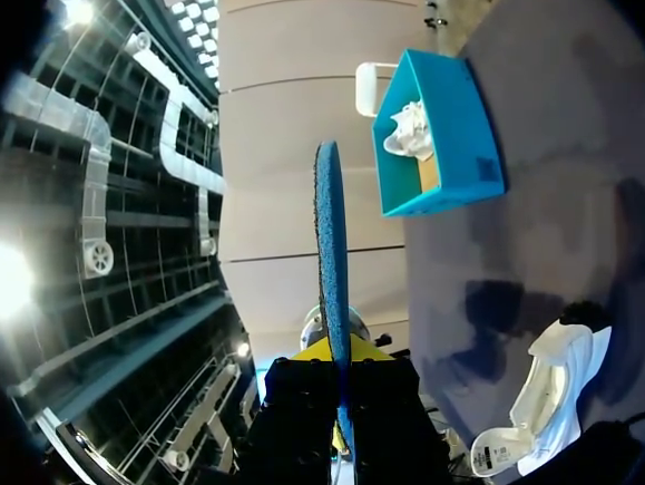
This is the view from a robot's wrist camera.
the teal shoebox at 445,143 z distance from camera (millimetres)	307
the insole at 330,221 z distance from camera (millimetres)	79
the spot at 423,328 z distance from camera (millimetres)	744
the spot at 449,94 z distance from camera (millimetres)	311
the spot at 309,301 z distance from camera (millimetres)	1845
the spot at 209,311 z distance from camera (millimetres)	5414
